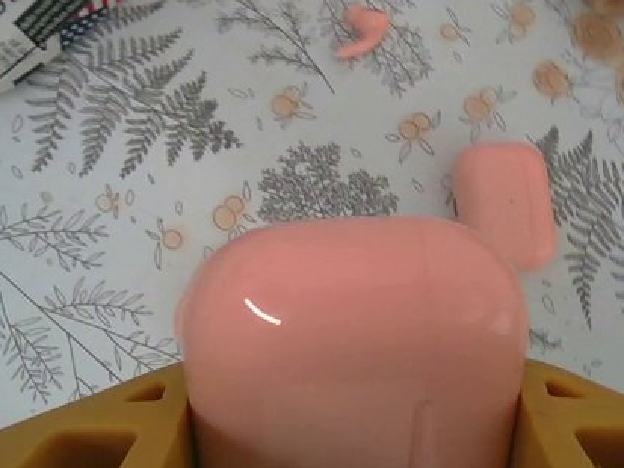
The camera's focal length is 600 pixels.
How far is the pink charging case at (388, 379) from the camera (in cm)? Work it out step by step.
Real size ≈ 4.1 cm
Edges: (188, 379), (520, 379)
Size in pixels = 520 − 188 = 332 px
Distance = focal length × real size / size in pixels = 600 × 4.1 / 332 = 7.4 cm
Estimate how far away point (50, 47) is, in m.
0.261
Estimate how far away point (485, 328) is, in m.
0.070
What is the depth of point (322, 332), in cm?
6.8
